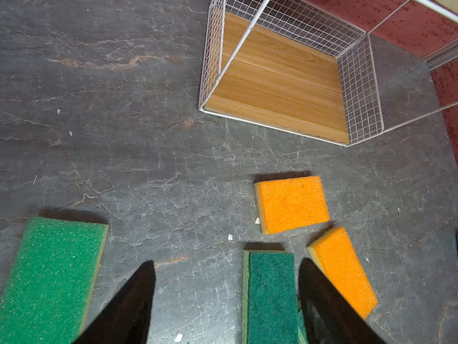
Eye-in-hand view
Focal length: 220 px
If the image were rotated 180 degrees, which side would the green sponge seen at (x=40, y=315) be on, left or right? Right
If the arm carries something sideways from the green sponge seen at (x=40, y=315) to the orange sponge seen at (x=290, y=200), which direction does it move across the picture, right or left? Right
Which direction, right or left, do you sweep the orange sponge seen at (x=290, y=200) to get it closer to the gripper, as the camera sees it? Left
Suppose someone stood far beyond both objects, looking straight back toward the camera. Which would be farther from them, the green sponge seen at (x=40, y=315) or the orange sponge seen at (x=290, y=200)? The green sponge
